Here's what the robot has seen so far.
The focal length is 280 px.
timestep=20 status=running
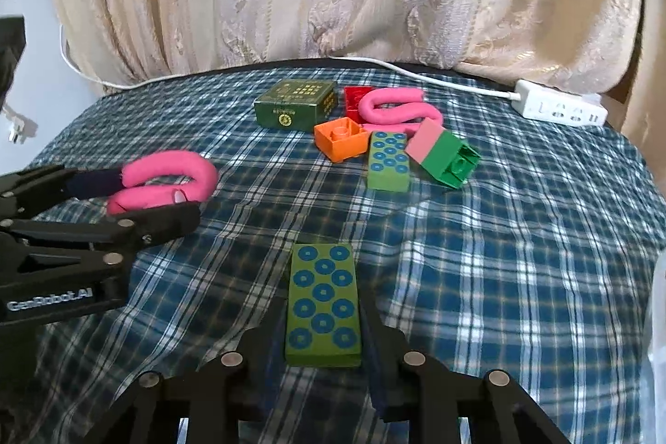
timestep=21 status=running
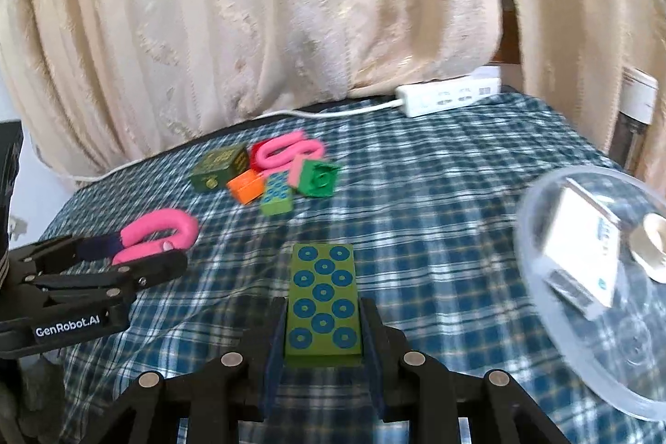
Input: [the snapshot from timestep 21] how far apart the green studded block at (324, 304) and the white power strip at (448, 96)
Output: Close to 15.5 in.
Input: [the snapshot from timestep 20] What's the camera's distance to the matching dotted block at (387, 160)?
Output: Looks like 7.7 in.
